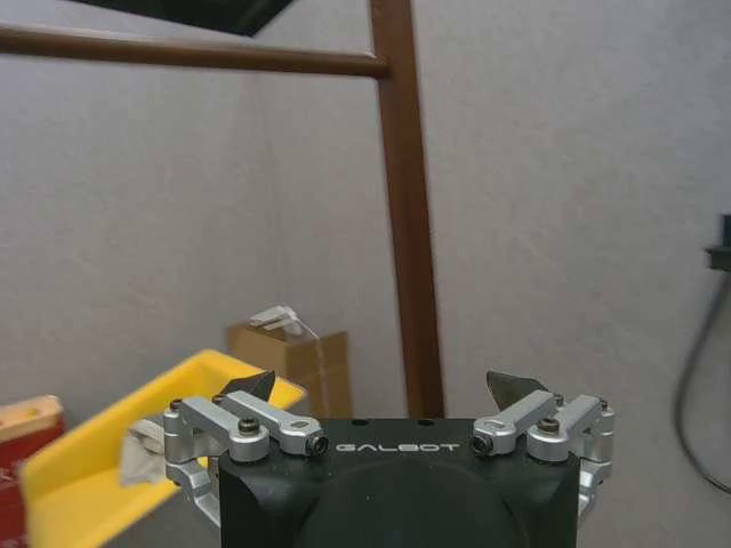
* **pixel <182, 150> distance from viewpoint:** 2.07 m.
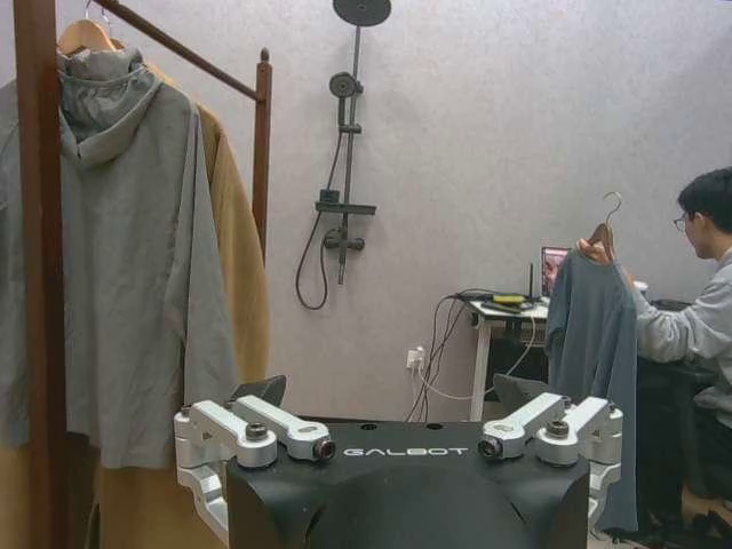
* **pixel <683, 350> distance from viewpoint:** 1.22 m.
